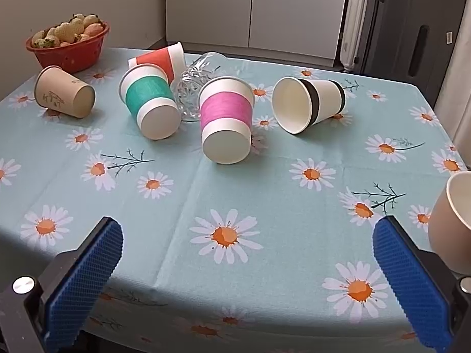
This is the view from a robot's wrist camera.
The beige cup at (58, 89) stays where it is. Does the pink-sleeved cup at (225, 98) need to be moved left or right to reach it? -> left
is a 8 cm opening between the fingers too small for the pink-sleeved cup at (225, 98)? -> no
